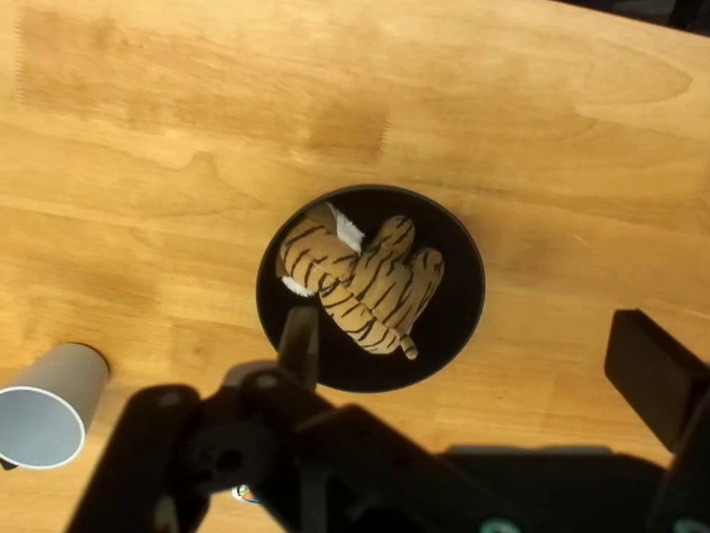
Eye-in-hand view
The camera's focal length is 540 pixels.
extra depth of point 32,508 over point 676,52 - 149mm
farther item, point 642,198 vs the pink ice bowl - not in frame
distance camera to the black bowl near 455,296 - 442mm
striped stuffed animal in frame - Y
